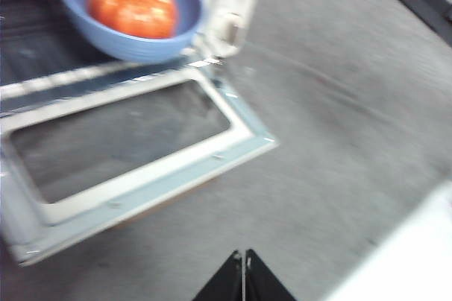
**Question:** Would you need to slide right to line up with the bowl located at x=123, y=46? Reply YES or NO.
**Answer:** NO.

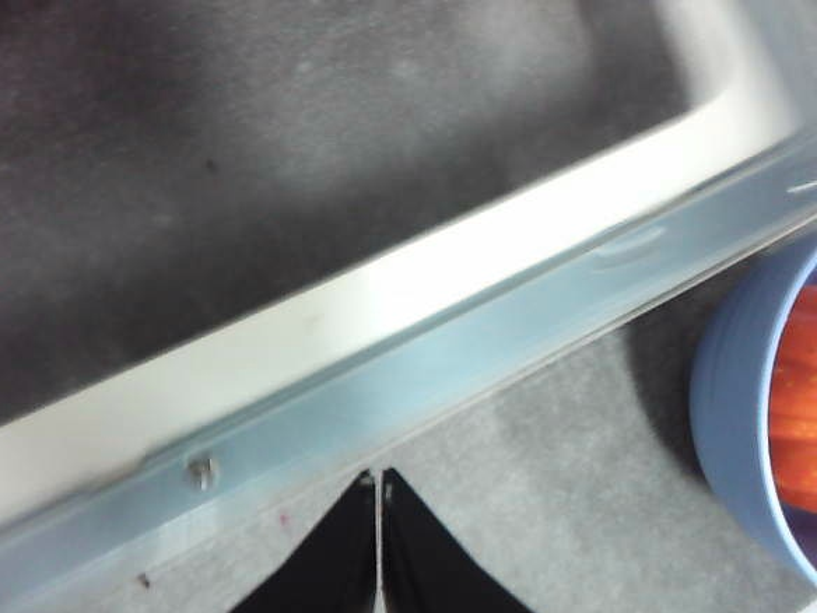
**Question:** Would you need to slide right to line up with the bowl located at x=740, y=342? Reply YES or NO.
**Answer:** YES.

